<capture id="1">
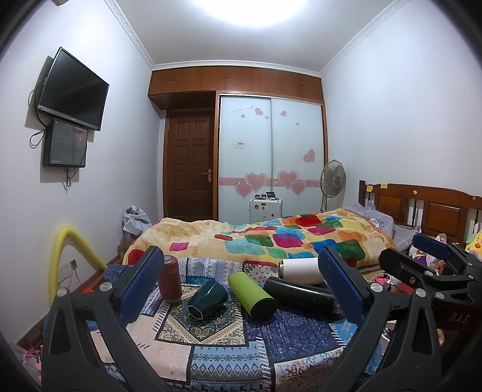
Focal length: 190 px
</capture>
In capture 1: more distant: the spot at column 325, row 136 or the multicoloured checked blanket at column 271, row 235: The spot at column 325, row 136
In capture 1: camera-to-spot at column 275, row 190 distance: 2.4 metres
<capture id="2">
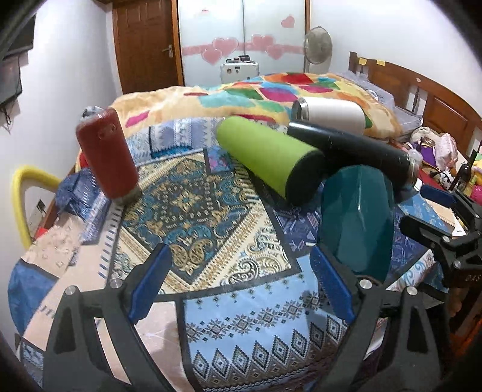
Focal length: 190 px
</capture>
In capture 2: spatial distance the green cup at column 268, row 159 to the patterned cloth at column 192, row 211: 0.1 metres
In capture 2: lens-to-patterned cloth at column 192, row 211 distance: 0.2 metres
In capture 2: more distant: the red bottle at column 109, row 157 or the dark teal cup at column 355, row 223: The red bottle
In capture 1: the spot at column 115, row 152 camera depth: 1.5 metres
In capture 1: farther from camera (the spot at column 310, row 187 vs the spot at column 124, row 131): The spot at column 310, row 187
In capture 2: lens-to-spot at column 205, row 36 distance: 1.4 metres
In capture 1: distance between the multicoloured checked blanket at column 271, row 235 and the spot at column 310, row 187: 1.6 metres
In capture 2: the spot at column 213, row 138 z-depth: 0.5 metres
